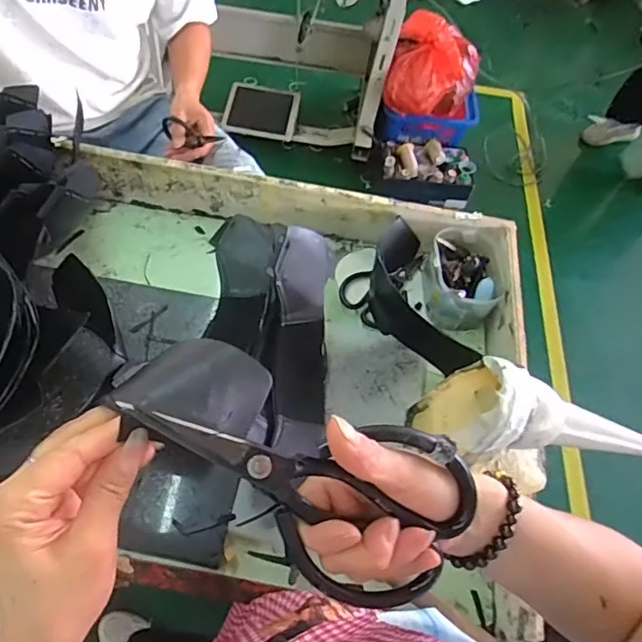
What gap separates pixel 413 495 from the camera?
278 mm

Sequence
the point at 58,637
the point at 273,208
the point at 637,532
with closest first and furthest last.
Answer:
the point at 58,637, the point at 273,208, the point at 637,532

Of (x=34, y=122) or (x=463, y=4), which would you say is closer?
(x=34, y=122)

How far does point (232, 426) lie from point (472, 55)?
1.834m

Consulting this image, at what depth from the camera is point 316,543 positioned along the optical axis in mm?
274

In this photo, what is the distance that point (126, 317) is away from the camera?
698mm

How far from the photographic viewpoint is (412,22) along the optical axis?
1736 mm

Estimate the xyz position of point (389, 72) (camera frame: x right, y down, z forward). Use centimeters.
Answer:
(20.3, -77.3, 174.4)

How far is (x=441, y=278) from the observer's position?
742mm

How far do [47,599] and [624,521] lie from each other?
1811mm

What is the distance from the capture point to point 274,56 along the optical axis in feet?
6.714

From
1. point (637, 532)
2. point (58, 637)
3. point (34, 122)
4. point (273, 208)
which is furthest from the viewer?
point (637, 532)

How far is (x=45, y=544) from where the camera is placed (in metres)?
0.233

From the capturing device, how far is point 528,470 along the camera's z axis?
0.550 m

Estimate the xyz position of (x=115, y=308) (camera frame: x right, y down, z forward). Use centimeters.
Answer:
(-28.0, -1.5, 70.5)

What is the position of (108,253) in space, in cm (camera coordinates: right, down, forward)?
(-32.1, -9.9, 78.7)

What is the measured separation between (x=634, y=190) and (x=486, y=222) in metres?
1.803

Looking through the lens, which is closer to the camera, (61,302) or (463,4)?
(61,302)

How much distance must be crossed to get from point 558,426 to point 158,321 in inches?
19.10

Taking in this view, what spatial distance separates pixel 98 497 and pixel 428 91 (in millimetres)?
1750

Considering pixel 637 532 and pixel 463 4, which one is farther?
pixel 463 4

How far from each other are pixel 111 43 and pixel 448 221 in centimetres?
71.2

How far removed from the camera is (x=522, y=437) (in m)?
0.504
